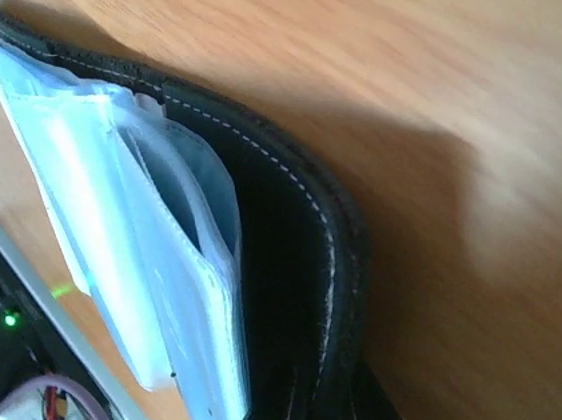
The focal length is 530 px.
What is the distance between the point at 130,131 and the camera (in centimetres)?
9.9

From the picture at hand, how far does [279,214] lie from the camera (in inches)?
3.27

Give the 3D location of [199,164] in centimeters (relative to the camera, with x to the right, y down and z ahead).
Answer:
(-1.4, -0.8, 9.2)

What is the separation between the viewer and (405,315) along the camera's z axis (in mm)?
78

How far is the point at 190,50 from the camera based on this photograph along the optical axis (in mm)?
90

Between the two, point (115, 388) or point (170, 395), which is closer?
point (170, 395)

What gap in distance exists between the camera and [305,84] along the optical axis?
72 millimetres

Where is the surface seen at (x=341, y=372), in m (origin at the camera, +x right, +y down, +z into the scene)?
(0.009, 0.024, 0.076)

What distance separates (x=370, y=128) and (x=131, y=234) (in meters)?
0.076

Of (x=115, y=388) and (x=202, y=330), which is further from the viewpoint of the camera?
(x=115, y=388)

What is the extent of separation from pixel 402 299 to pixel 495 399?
19 mm

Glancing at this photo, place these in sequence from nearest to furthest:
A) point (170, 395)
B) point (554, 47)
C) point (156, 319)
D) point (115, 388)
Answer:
point (554, 47) < point (156, 319) < point (170, 395) < point (115, 388)

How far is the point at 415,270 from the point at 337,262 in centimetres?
1.1

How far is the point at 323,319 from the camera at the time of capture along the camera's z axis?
7.9 centimetres

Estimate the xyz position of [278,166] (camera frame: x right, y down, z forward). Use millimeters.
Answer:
(0, -6, 78)

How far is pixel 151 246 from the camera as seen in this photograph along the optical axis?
0.362 feet

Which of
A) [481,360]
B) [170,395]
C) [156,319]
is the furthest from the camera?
[170,395]

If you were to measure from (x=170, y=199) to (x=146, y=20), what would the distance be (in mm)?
33

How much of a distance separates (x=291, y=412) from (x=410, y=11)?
5.4cm

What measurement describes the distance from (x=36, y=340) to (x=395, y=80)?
15.11 inches

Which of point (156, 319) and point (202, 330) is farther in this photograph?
point (156, 319)

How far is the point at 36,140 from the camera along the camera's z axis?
5.35 inches

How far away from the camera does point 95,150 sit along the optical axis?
114 mm
